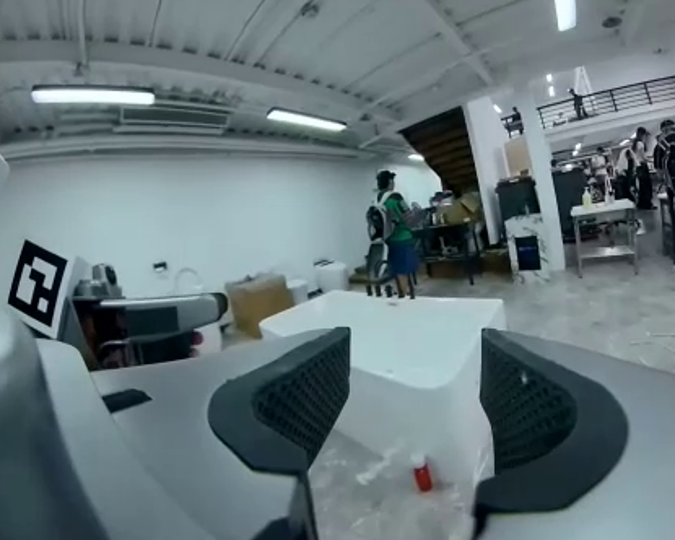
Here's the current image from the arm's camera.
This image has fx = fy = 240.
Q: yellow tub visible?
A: No.
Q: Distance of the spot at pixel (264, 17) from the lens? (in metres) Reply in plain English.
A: Looking through the camera, the spot at pixel (264, 17) is about 1.39 m away.
